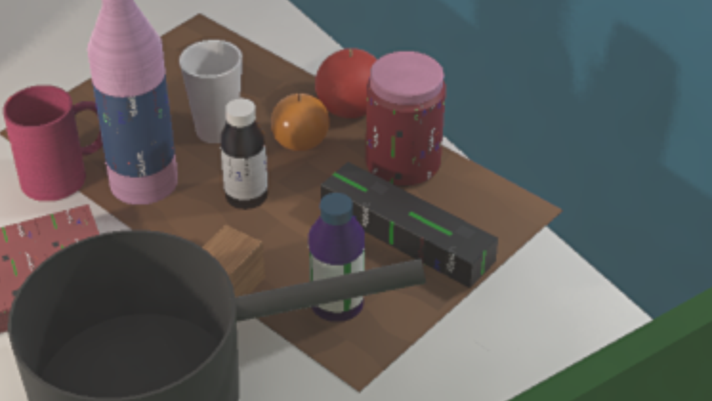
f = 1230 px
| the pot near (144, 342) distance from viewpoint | 1.19 m |
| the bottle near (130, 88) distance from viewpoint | 1.23 m |
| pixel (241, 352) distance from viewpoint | 1.19 m |
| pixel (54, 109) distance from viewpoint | 1.34 m |
